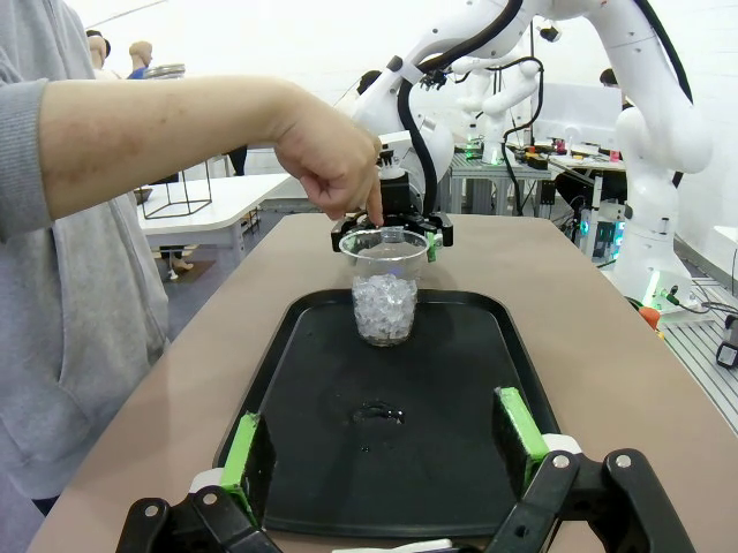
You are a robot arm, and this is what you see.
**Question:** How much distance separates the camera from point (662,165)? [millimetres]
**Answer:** 604

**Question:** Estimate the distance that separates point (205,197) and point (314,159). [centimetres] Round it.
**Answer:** 85

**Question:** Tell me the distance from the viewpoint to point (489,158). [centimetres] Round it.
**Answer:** 229

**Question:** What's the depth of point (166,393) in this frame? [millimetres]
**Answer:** 377

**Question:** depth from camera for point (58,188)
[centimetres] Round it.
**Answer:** 21

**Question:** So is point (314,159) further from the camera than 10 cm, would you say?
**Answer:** Yes

